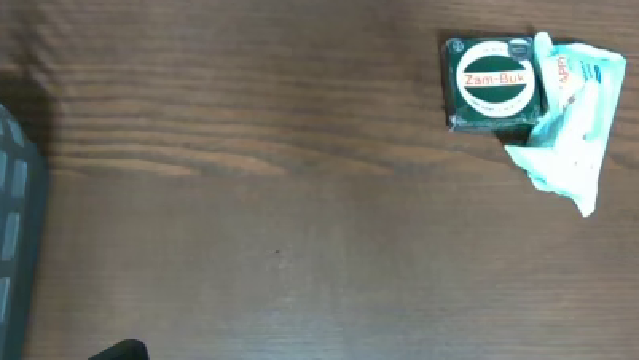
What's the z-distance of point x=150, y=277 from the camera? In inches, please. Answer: 14.3 in
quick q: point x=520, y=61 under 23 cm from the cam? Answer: No
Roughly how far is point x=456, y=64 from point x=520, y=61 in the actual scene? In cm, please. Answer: 4.6 cm
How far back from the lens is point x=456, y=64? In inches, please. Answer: 13.9 in
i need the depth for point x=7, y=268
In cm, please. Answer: 33.2 cm
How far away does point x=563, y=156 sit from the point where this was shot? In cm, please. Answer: 32.6 cm
